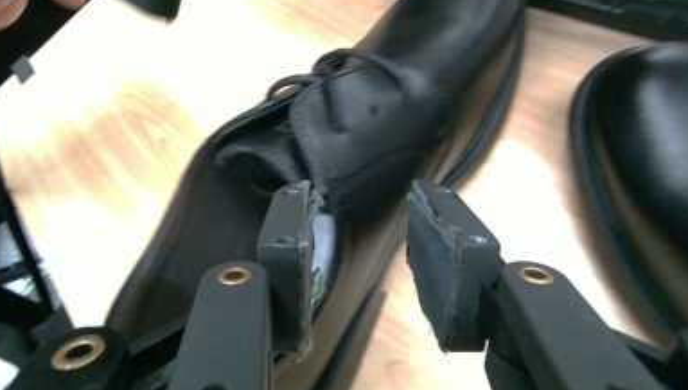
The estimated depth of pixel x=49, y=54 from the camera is 0.409 m.
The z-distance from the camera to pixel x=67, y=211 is 0.298 m.
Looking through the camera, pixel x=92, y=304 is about 0.253 m away.
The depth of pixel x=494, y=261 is 0.074 m.
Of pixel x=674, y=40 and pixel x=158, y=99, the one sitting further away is pixel x=158, y=99.
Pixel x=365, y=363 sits 0.188 m from the camera.
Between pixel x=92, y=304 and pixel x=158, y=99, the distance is 0.167 m.
